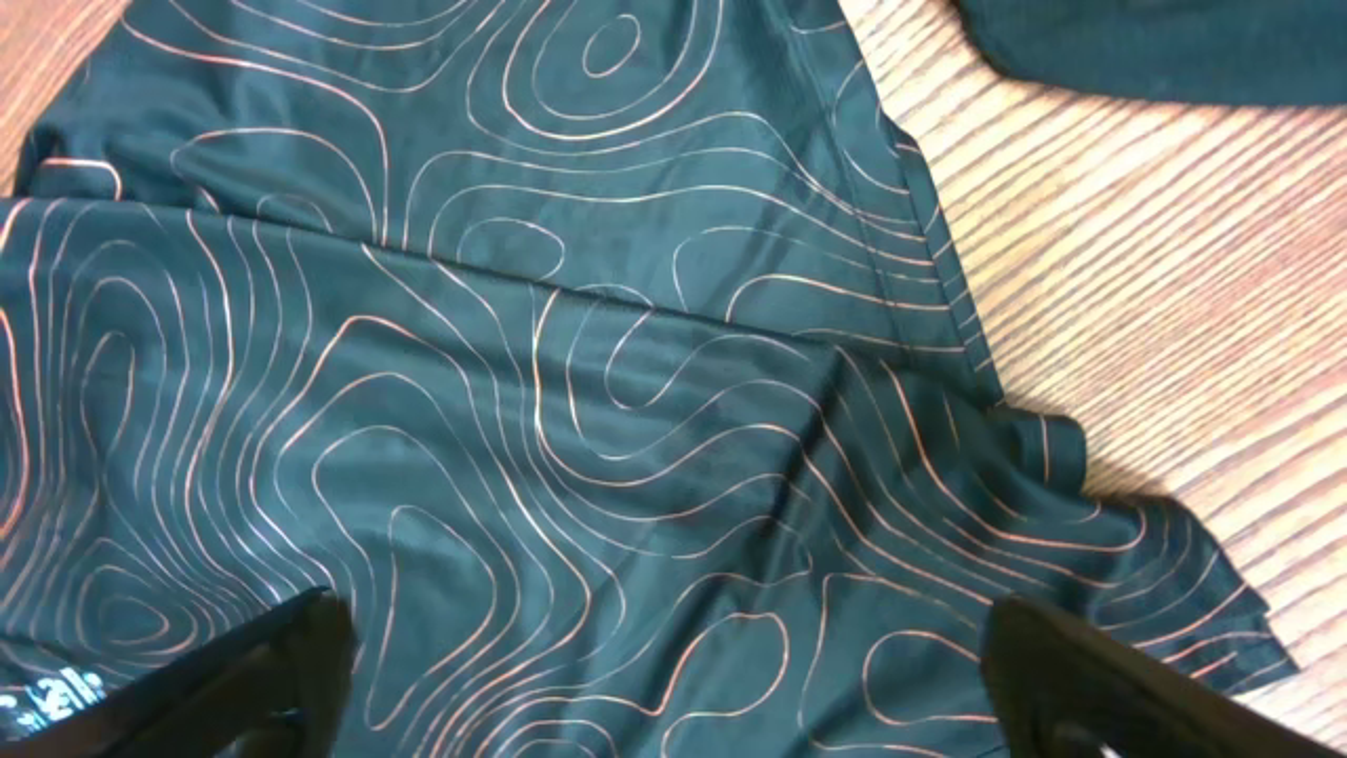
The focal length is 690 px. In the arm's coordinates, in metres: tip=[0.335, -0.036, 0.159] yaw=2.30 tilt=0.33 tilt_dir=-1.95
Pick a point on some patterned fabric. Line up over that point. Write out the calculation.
Patterned fabric: pixel (493, 346)
Spot straight below the gripper: (737, 408)
Gap right in the image ≈ -0.098 m
Gap up in the image ≈ 0.022 m
Image right, in the arm's axes = (cos(yaw), sin(yaw)) = (cos(2.30), sin(2.30)) = (-0.666, 0.746)
Image up, in the arm's axes = (-sin(yaw), cos(yaw)) = (-0.746, -0.666)
Move = gap right × image right + gap up × image up = -0.098 × (-0.666, 0.746) + 0.022 × (-0.746, -0.666) = (0.049, -0.088) m
New position = tip + move = (0.335, -0.036) + (0.049, -0.088) = (0.384, -0.124) m
Length of the move = √(0.049² + (-0.088)²) = 0.101 m
Lined up before moving (within 0.02 m)? 0.101 ≥ 0.02, so no
